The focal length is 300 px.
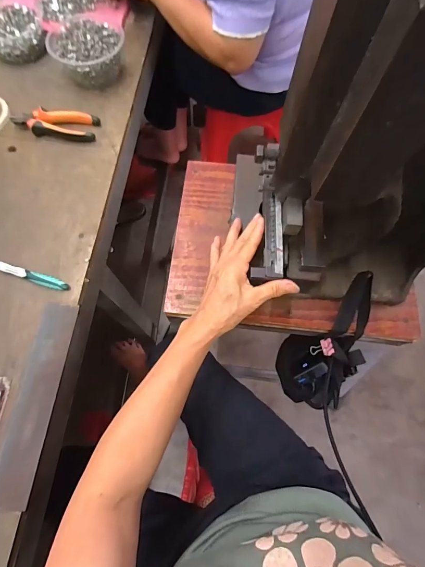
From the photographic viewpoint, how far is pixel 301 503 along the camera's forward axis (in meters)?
0.427

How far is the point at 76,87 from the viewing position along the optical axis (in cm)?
57.9

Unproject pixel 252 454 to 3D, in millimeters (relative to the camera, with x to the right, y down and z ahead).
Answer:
(66, 284, 497)

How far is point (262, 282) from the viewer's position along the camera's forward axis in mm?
372

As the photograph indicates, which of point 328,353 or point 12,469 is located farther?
point 328,353

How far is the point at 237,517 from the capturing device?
0.405 metres

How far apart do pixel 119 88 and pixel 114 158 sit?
17.0cm

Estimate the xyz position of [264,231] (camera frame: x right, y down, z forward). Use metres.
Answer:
(0.067, -0.066, 0.382)

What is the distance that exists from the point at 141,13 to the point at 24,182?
47.1cm

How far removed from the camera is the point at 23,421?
380 millimetres

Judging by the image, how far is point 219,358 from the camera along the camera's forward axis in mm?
1119

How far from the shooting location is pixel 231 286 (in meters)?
0.355

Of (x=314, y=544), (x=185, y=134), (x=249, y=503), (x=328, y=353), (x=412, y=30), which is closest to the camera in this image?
(x=412, y=30)

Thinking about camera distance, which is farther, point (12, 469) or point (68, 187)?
point (68, 187)

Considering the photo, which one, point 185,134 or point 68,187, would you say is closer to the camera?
point 68,187

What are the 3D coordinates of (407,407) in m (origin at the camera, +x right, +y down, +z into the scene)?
(0.686, 0.435, 1.051)

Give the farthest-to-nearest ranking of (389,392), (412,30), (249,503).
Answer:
(389,392) > (249,503) > (412,30)

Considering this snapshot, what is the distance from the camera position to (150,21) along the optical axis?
0.647 metres

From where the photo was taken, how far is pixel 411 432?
1028 mm

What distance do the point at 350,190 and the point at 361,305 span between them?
0.805 ft

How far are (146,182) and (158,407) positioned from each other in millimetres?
1068

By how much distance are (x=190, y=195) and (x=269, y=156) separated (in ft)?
0.786

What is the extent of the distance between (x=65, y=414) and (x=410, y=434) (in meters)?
1.123
